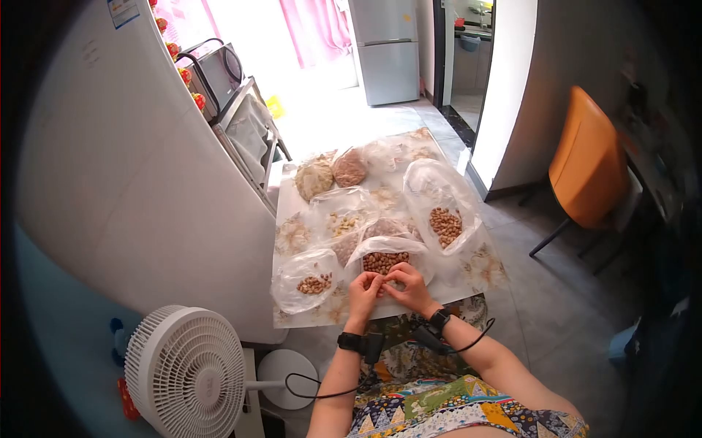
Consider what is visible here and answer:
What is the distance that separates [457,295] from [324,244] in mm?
358

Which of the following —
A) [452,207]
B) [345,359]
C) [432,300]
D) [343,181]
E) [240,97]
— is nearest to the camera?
[345,359]

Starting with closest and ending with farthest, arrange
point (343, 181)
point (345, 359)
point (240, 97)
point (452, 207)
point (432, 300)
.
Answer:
point (345, 359), point (432, 300), point (452, 207), point (343, 181), point (240, 97)

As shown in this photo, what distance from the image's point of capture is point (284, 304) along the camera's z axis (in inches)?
19.40

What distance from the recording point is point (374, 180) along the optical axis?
0.707 m

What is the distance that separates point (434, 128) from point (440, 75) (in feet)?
1.769

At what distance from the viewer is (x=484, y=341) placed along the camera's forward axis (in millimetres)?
324

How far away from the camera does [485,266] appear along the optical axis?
1.663 ft

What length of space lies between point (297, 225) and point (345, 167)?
0.770 feet

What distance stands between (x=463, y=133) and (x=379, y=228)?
149.4 centimetres

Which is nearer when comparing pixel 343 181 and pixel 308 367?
pixel 343 181

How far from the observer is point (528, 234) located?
3.574 feet

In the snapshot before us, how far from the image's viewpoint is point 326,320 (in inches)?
19.50

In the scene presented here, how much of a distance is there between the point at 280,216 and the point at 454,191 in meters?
0.536

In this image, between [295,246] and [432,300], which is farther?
[295,246]

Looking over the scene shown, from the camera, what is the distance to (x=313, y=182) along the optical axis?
669 mm

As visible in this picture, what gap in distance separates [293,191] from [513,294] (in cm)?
116.9

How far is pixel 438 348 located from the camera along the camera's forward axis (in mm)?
408

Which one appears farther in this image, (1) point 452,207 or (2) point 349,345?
(1) point 452,207

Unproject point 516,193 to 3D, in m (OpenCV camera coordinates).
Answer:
(1.009, -0.156, 1.162)

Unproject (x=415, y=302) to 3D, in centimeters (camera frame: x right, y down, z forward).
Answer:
(12.3, 18.1, 44.3)

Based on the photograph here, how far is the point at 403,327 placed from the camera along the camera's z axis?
0.568 m

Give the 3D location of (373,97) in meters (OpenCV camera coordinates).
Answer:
(0.142, -1.085, 1.812)
